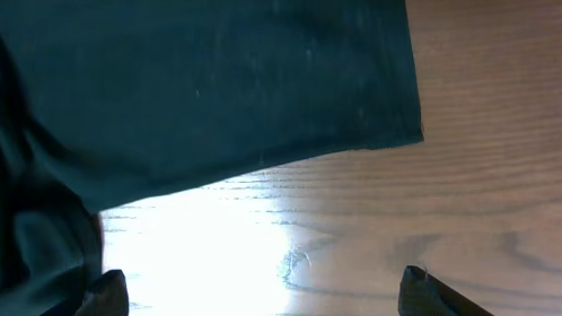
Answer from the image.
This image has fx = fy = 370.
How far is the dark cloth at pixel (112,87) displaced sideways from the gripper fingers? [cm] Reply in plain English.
Best guess: 10 centimetres to the left.

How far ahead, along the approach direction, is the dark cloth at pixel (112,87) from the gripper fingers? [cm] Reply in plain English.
It's 17 centimetres.

